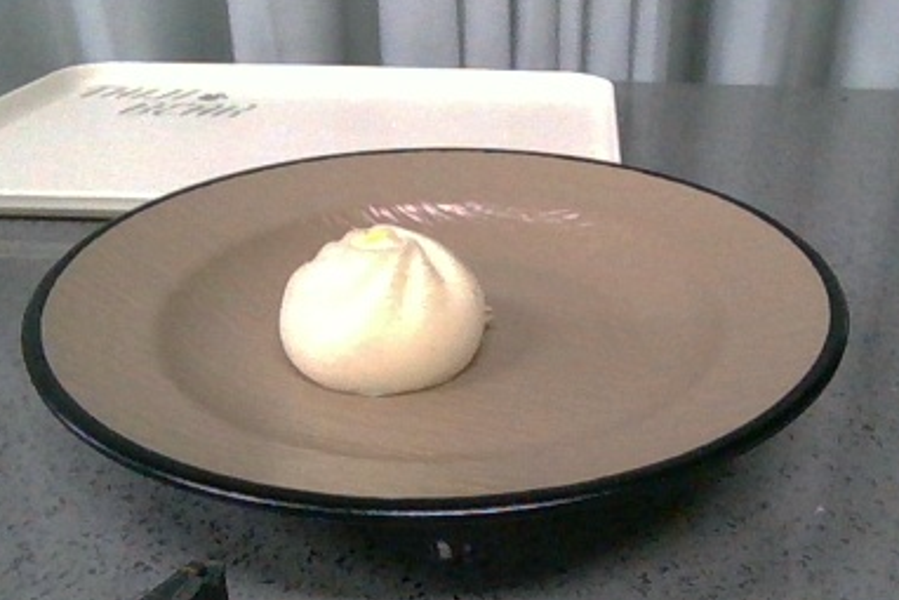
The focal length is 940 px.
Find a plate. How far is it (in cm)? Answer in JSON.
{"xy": [664, 330], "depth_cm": 29.1}
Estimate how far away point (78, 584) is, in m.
0.227
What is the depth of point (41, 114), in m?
0.591
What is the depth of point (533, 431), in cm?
26.5
